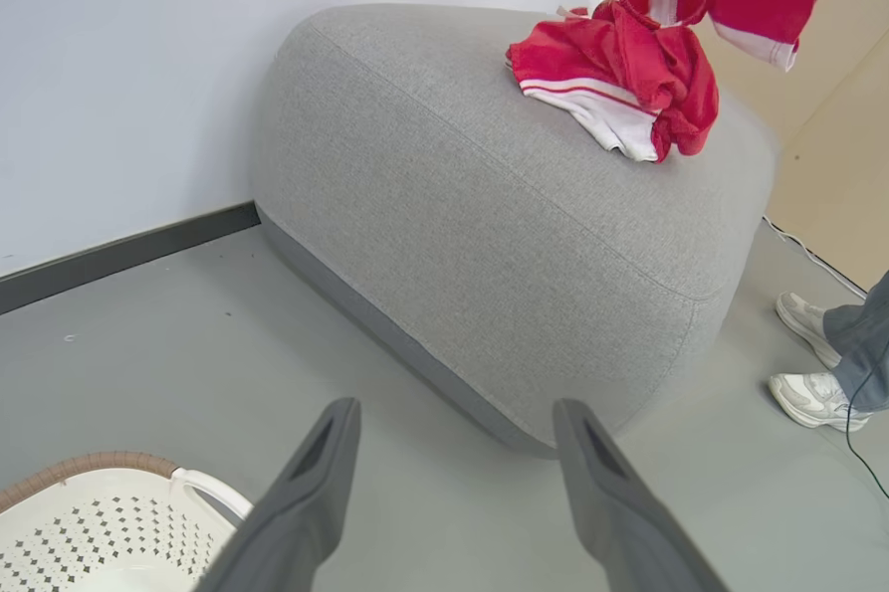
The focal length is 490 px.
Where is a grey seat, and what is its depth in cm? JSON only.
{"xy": [531, 257], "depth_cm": 43.4}
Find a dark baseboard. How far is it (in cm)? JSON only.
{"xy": [13, 295], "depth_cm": 48.1}
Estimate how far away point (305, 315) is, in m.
0.650
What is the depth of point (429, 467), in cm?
58.8
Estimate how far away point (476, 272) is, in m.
0.465
